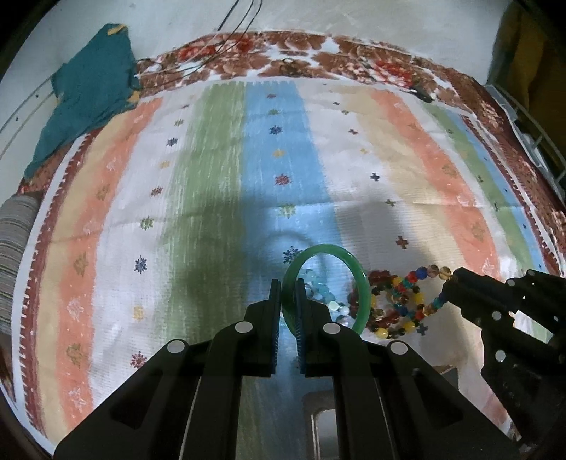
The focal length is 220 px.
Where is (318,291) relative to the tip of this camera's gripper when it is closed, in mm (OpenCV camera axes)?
(34, 27, 96)

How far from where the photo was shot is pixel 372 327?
0.205 m

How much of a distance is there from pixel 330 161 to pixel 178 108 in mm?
357

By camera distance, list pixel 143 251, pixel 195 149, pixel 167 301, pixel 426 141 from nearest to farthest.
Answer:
pixel 167 301
pixel 143 251
pixel 195 149
pixel 426 141

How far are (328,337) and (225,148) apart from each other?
0.324 metres

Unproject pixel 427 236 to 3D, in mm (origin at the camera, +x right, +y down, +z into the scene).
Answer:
(197, 4, 260)

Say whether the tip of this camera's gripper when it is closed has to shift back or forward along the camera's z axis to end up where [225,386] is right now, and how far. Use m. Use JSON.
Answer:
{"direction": "back", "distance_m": 0.084}

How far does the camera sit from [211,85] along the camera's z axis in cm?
43.2

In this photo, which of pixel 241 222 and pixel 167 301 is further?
pixel 241 222

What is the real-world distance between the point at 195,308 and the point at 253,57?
0.695m

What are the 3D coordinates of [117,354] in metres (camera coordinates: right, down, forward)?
(-0.198, 0.141, 0.166)

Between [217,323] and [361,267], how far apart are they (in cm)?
15.2

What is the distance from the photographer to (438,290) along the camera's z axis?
22.6cm

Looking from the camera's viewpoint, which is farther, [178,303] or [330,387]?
[178,303]

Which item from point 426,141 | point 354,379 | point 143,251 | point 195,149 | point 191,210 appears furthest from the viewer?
point 426,141

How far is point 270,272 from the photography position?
23.4 cm

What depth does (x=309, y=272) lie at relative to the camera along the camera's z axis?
0.768ft

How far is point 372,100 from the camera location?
43.5 cm

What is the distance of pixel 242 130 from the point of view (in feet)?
1.130

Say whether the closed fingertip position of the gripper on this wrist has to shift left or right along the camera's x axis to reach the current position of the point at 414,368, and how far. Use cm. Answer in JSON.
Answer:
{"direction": "right", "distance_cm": 4.2}

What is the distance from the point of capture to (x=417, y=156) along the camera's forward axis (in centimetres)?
34.3

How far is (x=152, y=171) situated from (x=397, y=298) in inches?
15.56

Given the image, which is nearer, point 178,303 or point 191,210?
point 178,303

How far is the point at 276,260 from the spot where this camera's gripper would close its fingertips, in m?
0.111

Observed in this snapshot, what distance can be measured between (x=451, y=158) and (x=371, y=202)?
0.290 m

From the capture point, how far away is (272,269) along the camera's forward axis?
0.774ft

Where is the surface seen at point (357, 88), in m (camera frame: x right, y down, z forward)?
(0.188, -0.383, 0.461)
